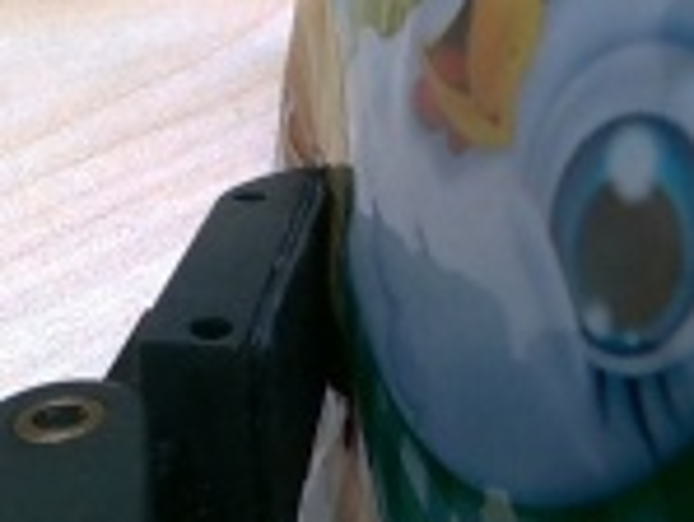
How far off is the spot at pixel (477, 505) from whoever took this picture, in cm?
about 6.8 cm

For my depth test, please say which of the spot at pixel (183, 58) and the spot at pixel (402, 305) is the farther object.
the spot at pixel (183, 58)

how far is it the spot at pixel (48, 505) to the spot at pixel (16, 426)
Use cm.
about 0.9 cm

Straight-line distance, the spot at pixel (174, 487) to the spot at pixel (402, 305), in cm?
about 2.2 cm

